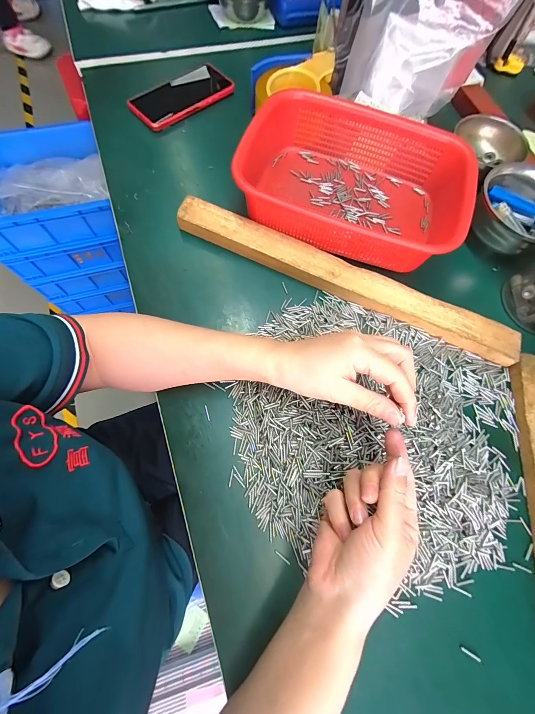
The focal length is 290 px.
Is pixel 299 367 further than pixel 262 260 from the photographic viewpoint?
No

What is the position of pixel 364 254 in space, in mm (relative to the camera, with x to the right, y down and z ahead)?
(127, -134, 385)

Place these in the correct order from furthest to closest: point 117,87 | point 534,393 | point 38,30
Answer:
1. point 38,30
2. point 117,87
3. point 534,393

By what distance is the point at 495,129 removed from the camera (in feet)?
1.420

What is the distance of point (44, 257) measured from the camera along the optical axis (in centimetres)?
78.3

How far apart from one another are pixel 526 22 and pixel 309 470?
0.823 m

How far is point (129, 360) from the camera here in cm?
28.1

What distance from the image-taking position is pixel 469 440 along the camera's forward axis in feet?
1.056

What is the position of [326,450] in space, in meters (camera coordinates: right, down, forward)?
(0.060, 0.094, 0.297)

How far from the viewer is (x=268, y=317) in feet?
1.200

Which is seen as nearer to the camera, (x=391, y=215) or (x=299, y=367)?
(x=299, y=367)

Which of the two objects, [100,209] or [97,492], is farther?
[100,209]

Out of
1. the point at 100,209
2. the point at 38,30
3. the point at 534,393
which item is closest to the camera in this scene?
the point at 534,393

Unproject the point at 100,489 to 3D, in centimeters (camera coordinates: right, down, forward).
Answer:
(-14.1, 11.2, 24.8)

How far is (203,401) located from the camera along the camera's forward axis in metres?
0.328

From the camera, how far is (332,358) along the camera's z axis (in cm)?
23.5

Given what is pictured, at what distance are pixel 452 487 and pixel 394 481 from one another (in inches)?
4.77

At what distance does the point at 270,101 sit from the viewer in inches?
15.29

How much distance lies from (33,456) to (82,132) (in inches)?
35.41

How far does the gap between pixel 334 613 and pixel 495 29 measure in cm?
65.8

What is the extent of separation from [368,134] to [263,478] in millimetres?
472

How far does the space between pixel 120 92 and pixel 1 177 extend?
549mm

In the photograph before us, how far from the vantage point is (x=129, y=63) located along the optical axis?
1.708 feet
